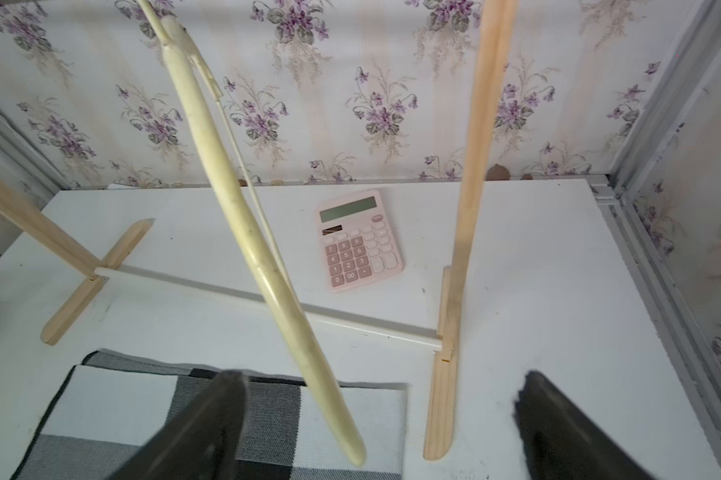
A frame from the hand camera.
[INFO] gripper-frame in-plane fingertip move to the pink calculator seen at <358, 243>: left 2.7 cm and down 20.4 cm
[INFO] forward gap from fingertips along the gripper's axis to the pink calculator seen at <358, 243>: 38.5 cm
